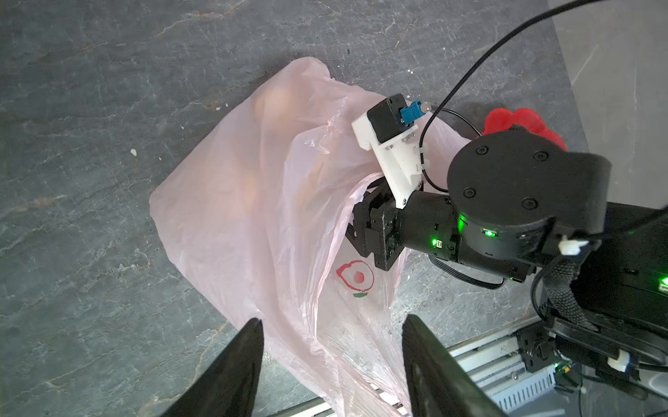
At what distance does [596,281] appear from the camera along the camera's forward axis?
5.80 inches

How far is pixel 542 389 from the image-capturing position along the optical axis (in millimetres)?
446

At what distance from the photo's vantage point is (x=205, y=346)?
324 millimetres

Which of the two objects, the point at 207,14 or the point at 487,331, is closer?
the point at 207,14

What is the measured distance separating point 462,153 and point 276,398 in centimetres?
39.1

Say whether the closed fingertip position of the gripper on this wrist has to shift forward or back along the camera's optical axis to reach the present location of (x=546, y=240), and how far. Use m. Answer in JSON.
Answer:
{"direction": "forward", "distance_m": 0.034}

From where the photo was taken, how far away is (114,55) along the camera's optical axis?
34.6 cm

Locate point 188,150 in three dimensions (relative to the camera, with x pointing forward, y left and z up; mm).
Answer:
(354, 220, 67)

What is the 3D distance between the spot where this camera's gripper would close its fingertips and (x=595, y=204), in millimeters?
129

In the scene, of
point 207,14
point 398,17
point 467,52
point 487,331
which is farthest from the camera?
point 467,52

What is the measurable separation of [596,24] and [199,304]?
1045 mm

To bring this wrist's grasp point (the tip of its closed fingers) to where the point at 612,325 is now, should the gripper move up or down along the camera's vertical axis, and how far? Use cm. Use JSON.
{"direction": "down", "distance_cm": 2.1}

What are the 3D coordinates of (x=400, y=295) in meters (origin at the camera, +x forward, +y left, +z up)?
(0.405, -0.115, -0.159)

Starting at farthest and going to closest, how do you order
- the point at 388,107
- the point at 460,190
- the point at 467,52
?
the point at 467,52
the point at 388,107
the point at 460,190

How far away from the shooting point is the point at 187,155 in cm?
35.2

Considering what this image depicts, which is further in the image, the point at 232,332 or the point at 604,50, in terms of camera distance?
the point at 604,50

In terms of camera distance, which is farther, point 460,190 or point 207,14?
point 207,14

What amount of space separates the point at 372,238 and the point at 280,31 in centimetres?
39.2

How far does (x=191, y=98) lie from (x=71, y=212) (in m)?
0.212

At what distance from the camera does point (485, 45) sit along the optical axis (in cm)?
54.6

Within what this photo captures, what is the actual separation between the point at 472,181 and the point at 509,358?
0.493 m

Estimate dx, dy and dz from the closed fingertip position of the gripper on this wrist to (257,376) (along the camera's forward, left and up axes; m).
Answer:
(0.001, 0.030, -0.018)

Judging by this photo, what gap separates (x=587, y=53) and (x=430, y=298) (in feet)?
2.434

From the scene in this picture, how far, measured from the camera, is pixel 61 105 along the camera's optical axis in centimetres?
32.1

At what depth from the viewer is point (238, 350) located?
3.16 inches

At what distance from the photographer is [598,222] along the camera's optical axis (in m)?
0.106

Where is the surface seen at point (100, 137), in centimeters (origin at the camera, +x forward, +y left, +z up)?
(32.7, 32.8, 7.8)
